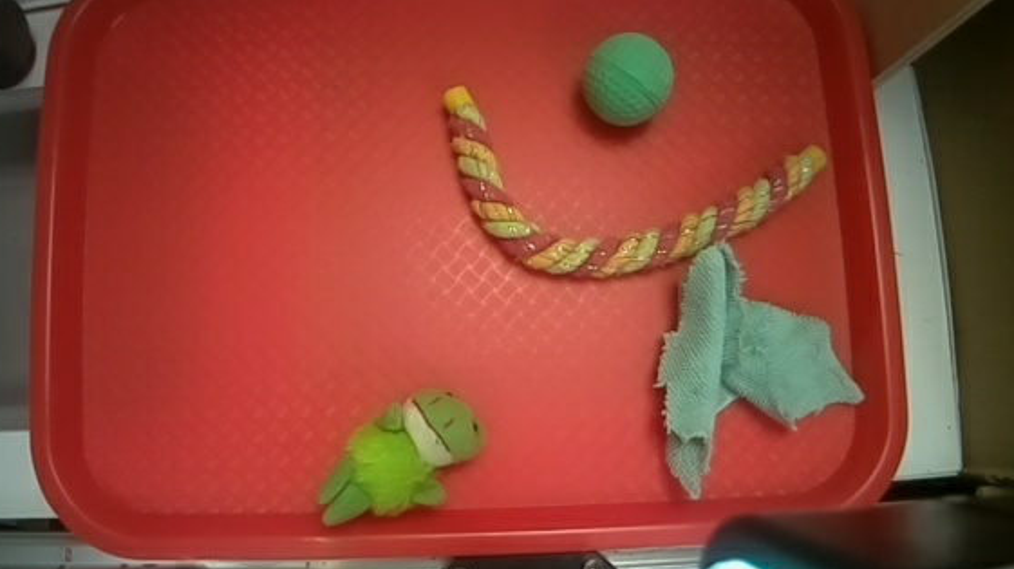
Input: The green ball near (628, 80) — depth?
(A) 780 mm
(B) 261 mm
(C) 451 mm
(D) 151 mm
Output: B
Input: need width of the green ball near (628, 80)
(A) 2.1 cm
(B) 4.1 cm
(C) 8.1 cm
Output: B
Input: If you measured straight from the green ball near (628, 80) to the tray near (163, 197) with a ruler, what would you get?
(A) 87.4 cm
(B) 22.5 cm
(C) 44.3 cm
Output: B
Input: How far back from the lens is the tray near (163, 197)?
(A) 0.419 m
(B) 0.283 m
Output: B
